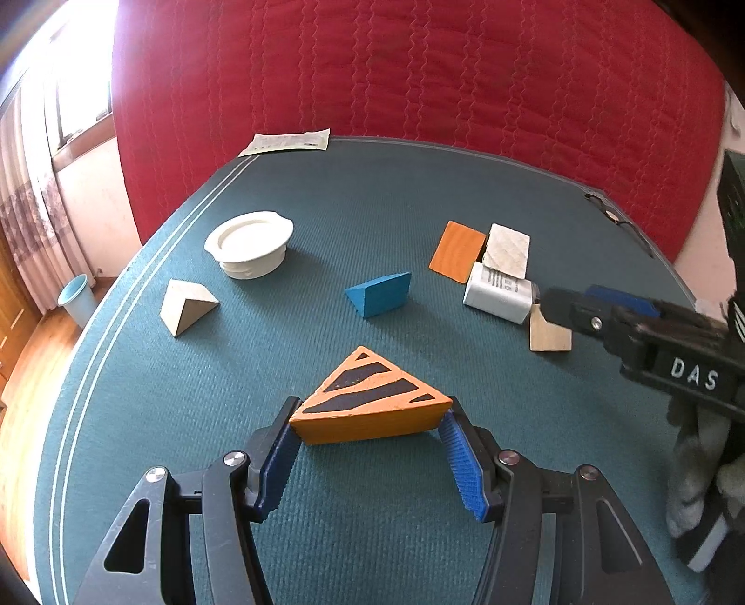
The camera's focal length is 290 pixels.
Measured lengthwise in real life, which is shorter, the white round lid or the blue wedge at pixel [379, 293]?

The blue wedge.

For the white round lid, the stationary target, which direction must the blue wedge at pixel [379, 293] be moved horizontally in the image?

Left.

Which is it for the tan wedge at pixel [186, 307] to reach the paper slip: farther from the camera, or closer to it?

Farther.

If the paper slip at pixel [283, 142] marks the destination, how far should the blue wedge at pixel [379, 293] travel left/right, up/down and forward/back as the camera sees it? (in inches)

Left: 6.0 inches, up: 11.3 inches and forward: 9.1 inches.

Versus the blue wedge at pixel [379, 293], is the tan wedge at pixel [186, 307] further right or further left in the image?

Left.

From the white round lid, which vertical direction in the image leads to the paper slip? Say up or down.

Up.

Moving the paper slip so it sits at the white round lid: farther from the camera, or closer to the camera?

Closer.

